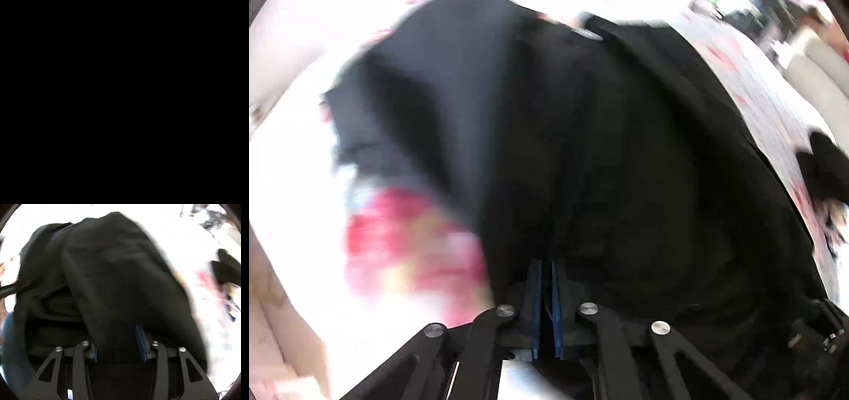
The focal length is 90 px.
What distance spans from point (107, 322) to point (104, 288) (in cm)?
4.5

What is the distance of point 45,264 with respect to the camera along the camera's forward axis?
142 mm

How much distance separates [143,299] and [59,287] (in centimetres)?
13.8

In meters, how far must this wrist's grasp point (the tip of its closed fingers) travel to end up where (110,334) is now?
0.019

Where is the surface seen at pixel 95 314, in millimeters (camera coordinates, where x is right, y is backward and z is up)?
(-31, -118, -14)

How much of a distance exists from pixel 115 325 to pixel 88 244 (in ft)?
0.496

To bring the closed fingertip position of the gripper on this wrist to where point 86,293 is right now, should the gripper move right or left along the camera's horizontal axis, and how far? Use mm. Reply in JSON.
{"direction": "left", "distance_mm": 46}

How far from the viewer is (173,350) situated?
6.9 cm

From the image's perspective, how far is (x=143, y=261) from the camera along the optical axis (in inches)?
5.00

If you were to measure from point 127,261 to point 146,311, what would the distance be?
77mm

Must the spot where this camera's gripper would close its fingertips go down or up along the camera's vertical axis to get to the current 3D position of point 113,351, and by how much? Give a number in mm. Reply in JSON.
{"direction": "down", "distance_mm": 25}

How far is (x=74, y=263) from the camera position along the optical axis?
0.438 feet

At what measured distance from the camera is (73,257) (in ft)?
0.450

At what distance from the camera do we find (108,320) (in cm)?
11.7

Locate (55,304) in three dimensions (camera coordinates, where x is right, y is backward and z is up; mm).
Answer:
(-110, -133, -1)

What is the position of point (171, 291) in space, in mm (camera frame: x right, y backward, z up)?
(74, -117, 18)

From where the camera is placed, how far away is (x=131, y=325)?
11.6 centimetres

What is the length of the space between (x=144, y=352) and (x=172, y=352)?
27mm

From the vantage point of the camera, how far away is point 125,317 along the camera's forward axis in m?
0.118

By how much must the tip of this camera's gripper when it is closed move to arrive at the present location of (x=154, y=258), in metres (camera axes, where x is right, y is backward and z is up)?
(0.056, -0.002, 0.110)

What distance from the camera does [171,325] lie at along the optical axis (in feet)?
0.355

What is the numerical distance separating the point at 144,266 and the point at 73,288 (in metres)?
0.108
